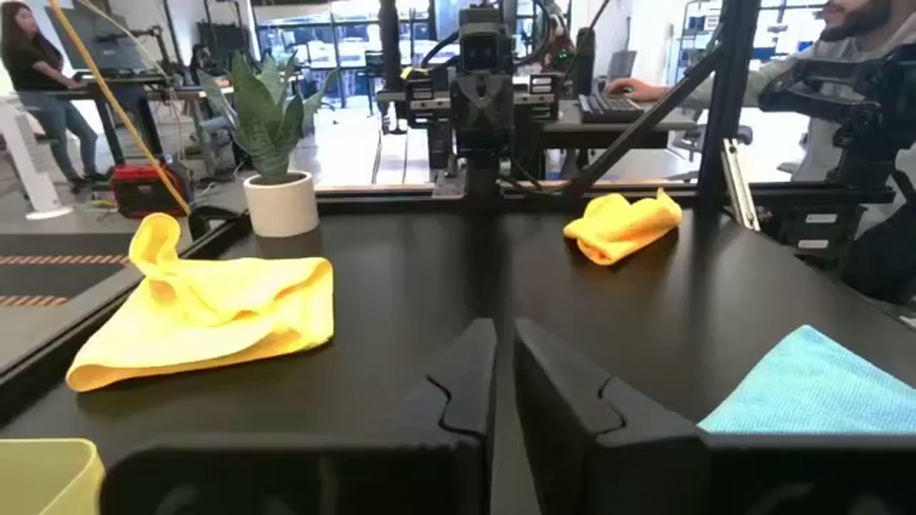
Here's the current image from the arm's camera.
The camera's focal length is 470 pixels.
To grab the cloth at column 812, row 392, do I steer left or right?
Right
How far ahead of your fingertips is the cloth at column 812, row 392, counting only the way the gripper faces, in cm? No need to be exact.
17 cm
